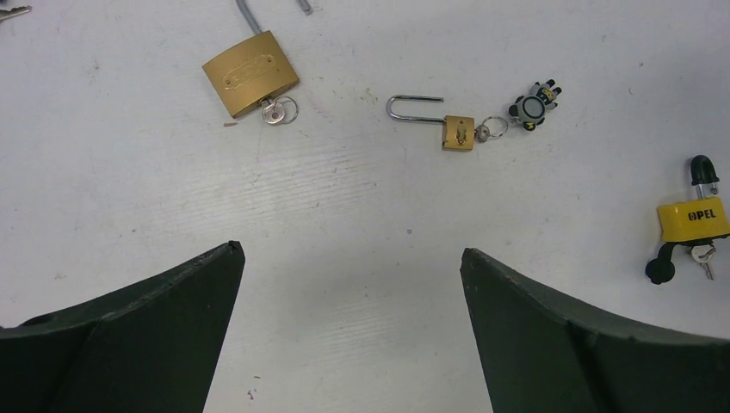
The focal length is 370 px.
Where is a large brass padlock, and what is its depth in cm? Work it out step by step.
Position in the image: (251, 75)
Edge pixels: (209, 79), (276, 39)
Span in the image = sqrt((276 - 209)^2 + (79 - 39)^2) = 78 px
Real span: about 6.6 cm
Distance from the camera = focal length * real span / span in the image = 370 * 6.6 / 78 = 31.3 cm
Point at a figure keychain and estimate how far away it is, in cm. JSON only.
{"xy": [530, 107], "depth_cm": 33.0}
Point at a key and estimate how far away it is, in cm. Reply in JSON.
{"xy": [703, 251], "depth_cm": 34.3}
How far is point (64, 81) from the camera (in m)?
0.318
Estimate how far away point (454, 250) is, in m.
0.341
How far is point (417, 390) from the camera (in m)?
0.336
